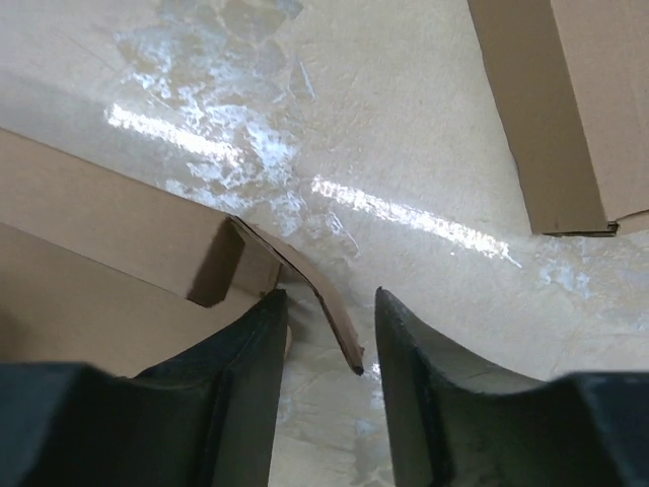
whats the distance to the box at [566, 61] from the gripper fingers
(A) 20.7 centimetres
(B) 12.5 centimetres
(C) 34.1 centimetres
(D) 56.1 centimetres
-> B
